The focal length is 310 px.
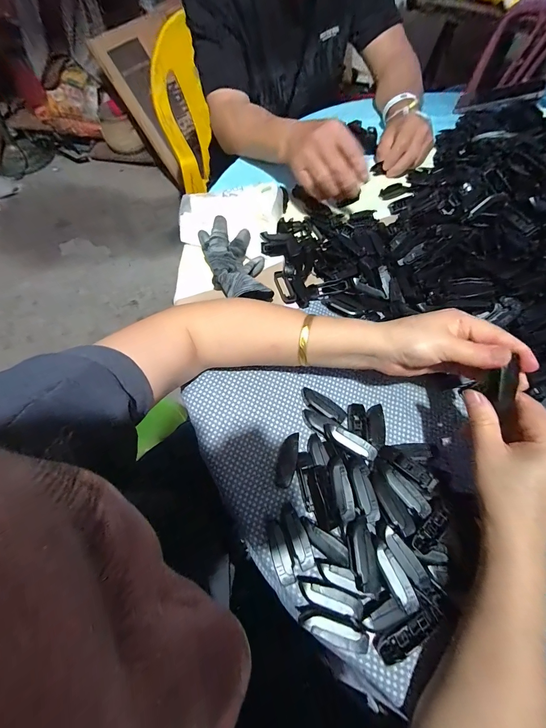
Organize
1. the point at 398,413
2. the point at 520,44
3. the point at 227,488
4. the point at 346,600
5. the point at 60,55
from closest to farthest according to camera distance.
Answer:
the point at 346,600, the point at 227,488, the point at 398,413, the point at 520,44, the point at 60,55

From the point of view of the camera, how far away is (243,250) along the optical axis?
0.438 meters

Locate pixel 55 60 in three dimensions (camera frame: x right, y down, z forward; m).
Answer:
(-1.285, -1.795, 1.836)

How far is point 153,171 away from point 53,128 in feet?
2.407

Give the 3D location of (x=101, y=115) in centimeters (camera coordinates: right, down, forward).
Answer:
(-108.1, -156.6, 196.0)

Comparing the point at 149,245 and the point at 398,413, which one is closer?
the point at 398,413

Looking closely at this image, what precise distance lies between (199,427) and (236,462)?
0.057 m

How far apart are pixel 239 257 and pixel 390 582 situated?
15.75 inches

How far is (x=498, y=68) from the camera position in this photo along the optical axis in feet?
4.339

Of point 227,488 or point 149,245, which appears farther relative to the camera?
point 149,245

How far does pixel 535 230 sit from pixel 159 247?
1615mm

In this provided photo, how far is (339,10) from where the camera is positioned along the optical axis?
2.241 ft

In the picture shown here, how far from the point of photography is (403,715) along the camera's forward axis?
238mm

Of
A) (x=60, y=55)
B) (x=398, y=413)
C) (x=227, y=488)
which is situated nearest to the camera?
(x=227, y=488)

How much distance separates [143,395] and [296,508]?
0.594ft

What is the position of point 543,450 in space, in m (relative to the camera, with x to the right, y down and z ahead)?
(0.195, 0.062, 0.224)

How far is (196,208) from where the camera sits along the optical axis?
471 millimetres

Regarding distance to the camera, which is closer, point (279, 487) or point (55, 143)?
point (279, 487)

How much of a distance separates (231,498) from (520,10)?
6.632 feet

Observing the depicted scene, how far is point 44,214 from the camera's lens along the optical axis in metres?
1.822

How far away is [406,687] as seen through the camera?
0.246 m

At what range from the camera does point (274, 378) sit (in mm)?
370

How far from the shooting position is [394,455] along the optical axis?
0.301 meters
